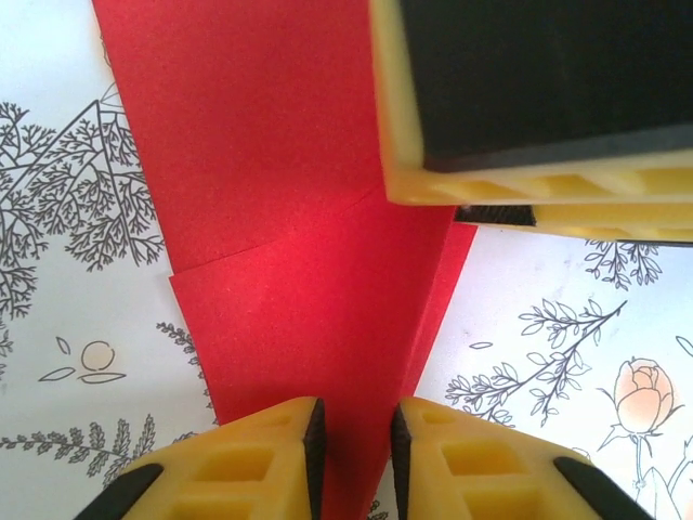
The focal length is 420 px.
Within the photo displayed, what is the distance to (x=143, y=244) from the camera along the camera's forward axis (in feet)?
0.349

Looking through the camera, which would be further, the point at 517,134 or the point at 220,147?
the point at 220,147

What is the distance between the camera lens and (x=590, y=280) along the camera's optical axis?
0.113m

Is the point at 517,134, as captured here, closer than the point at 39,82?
Yes

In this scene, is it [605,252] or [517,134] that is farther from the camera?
[605,252]

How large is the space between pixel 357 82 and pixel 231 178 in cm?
4.5

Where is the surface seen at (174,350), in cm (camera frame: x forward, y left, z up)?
(10.2, 4.2, -2.2)

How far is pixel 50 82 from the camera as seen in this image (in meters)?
0.114

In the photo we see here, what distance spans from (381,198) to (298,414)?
0.191 feet

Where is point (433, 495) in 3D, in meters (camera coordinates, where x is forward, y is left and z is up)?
(0.058, -0.012, -0.033)

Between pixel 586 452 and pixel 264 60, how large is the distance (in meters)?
0.133

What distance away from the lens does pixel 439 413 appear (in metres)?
0.080

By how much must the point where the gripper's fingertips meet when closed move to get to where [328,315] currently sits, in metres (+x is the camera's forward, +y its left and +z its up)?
(0.011, 0.007, 0.021)

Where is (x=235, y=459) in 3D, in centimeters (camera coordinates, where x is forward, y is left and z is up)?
(7.1, 1.9, -3.4)

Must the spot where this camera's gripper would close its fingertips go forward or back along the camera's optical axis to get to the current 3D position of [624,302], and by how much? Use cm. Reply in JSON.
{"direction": "forward", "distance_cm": 1.8}

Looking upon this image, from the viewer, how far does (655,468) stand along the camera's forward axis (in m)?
0.104

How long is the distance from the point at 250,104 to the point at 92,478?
0.326ft

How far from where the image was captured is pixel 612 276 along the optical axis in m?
0.113

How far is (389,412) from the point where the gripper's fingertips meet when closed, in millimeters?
10

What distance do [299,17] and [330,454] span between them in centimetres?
11.8

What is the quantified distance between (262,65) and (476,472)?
11.2cm

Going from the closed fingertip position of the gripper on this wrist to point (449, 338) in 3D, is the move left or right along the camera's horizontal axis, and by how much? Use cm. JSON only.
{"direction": "right", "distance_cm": 2.3}

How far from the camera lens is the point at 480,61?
39mm

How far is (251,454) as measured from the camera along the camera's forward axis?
0.229 ft

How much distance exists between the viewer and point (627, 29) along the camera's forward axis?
3.0 centimetres
